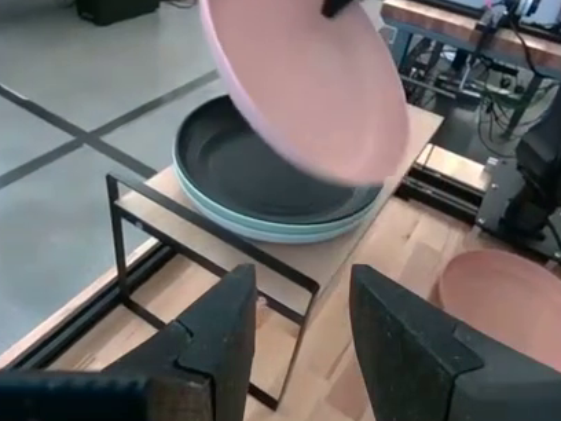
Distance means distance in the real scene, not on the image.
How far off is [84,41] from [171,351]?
11.153 feet

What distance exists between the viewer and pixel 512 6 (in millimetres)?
1415

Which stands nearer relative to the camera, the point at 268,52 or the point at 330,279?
the point at 268,52

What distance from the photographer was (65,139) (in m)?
2.132

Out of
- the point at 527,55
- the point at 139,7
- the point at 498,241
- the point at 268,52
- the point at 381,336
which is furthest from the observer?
the point at 139,7

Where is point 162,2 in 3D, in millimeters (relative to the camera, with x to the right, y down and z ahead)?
(-1009, -1786, 3757)

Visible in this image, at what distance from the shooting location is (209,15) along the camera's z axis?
24.6 centimetres

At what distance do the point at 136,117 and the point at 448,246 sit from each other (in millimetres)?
2084

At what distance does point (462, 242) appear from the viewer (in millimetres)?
649

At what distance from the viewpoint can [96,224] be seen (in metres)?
1.736

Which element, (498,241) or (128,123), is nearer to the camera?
(498,241)

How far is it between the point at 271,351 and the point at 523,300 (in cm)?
33.9

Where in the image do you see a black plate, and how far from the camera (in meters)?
(253, 163), 0.434 meters

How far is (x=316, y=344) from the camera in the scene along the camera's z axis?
19.17 inches

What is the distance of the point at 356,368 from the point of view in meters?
0.474

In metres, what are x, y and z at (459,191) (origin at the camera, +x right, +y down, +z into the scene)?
(0.284, -0.030, 0.713)

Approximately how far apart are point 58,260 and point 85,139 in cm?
79.7

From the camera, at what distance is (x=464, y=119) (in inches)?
99.00
